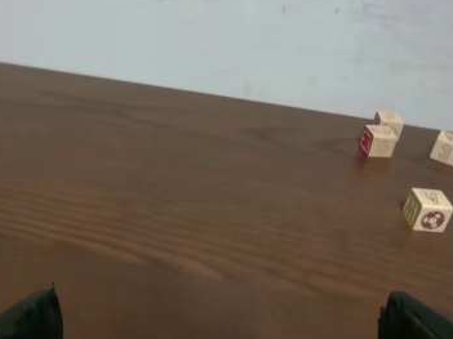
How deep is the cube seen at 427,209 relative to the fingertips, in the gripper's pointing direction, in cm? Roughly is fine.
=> Only counting the approach direction, the cube seen at 427,209 is forward of the fingertip plane by 26 centimetres.
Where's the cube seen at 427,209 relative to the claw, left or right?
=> The cube seen at 427,209 lies to the gripper's right.
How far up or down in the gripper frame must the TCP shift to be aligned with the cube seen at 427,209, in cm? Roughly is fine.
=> In gripper coordinates, the vertical correction needed to align with the cube seen at 427,209 is 13 centimetres down.
